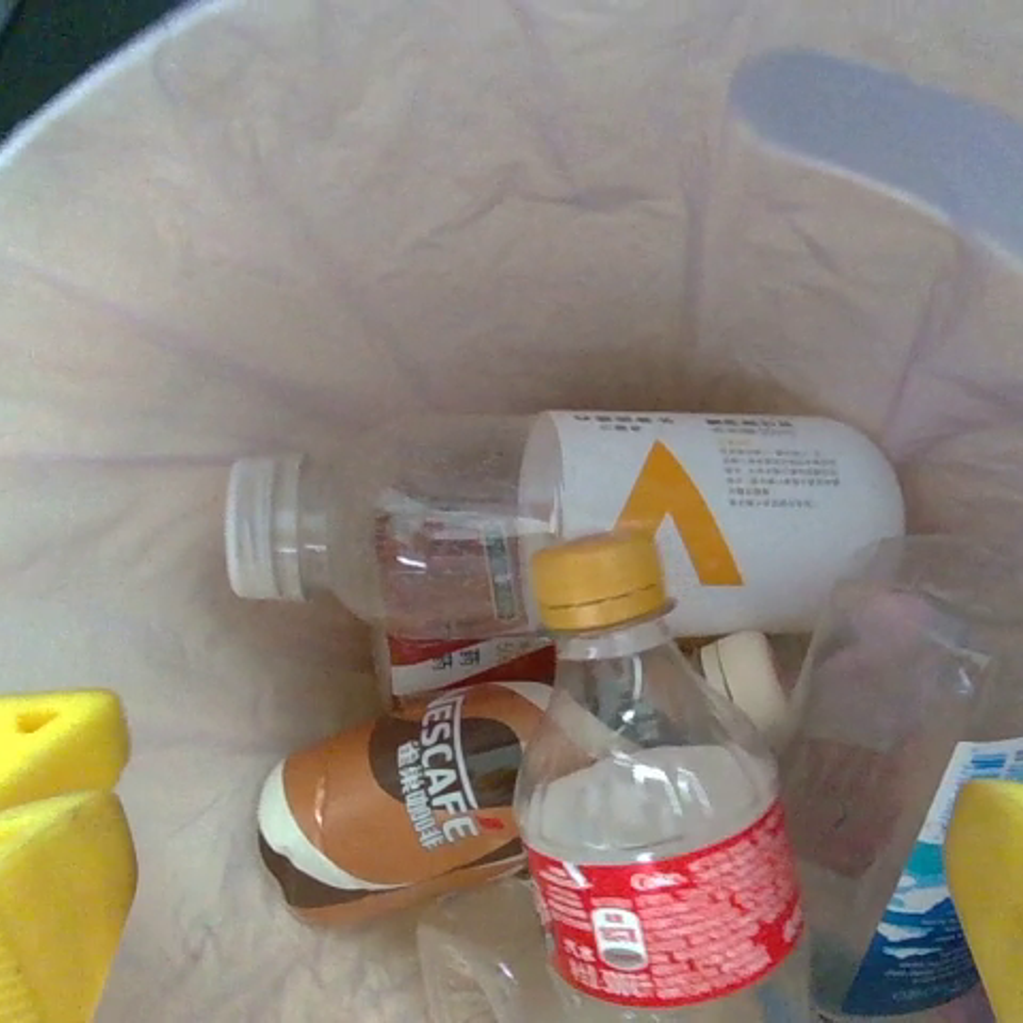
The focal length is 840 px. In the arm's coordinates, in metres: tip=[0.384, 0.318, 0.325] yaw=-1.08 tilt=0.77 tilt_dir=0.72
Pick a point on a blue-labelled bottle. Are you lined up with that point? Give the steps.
Blue-labelled bottle: at (923, 866)
Going straight down, the gripper lands at: (630, 802)
Offset right in the picture ≈ 0.060 m
Offset up in the picture ≈ -0.016 m
Picture right, in the arm's axes = (cos(yaw), sin(yaw)) = (cos(-1.08), sin(-1.08)) = (0.471, -0.882)
Picture up, in the arm's axes = (-sin(yaw), cos(yaw)) = (0.882, 0.471)
Move = offset right × picture right + offset up × picture up = 0.060 × (0.471, -0.882) + (-0.016) × (0.882, 0.471) = (0.014, -0.060) m
Goal = tip + move = (0.384, 0.318) + (0.014, -0.060) = (0.398, 0.258) m
Length of the move = √(0.014² + (-0.060)²) = 0.062 m
Lined up (within 0.02 m)? 0.062 ≥ 0.02, so no
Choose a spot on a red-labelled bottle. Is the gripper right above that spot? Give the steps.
Red-labelled bottle: at (646, 821)
Going straight down, the gripper lands at: (630, 802)
Offset right in the picture ≈ 0.003 m
Offset up in the picture ≈ -0.004 m
Picture right, in the arm's axes = (cos(yaw), sin(yaw)) = (cos(-1.08), sin(-1.08)) = (0.471, -0.882)
Picture up, in the arm's axes = (-sin(yaw), cos(yaw)) = (0.882, 0.471)
Move = offset right × picture right + offset up × picture up = 0.003 × (0.471, -0.882) + (-0.004) × (0.882, 0.471) = (-0.002, -0.005) m
Goal = tip + move = (0.384, 0.318) + (-0.002, -0.005) = (0.382, 0.313) m
Length of the move = √((-0.002)² + (-0.005)²) = 0.005 m
Lined up (within 0.02 m)? 0.005 < 0.02, so yes
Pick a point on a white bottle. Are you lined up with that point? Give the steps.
White bottle: at (721, 512)
Going straight down, the gripper lands at: (630, 802)
Offset right in the picture ≈ 0.024 m
Offset up in the picture ≈ 0.070 m
Picture right, in the arm's axes = (cos(yaw), sin(yaw)) = (cos(-1.08), sin(-1.08)) = (0.471, -0.882)
Picture up, in the arm's axes = (-sin(yaw), cos(yaw)) = (0.882, 0.471)
Move = offset right × picture right + offset up × picture up = 0.024 × (0.471, -0.882) + 0.070 × (0.882, 0.471) = (0.073, 0.012) m
Goal = tip + move = (0.384, 0.318) + (0.073, 0.012) = (0.457, 0.330) m
Length of the move = √(0.073² + 0.012²) = 0.074 m
Lined up (within 0.02 m)? 0.074 ≥ 0.02, so no
